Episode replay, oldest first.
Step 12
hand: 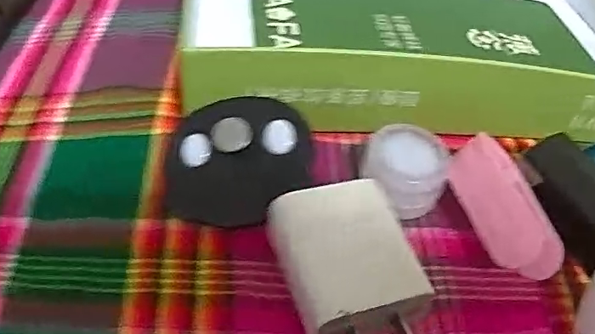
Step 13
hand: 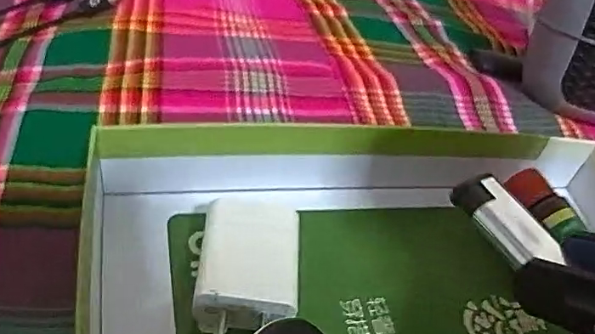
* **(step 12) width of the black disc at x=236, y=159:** 0.045 m
